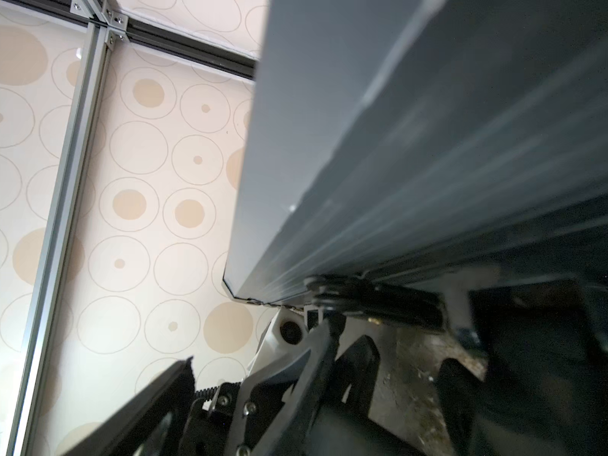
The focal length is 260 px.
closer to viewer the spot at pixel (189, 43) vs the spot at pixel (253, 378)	the spot at pixel (253, 378)
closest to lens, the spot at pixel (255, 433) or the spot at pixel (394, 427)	the spot at pixel (255, 433)
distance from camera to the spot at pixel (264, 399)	14.1 cm
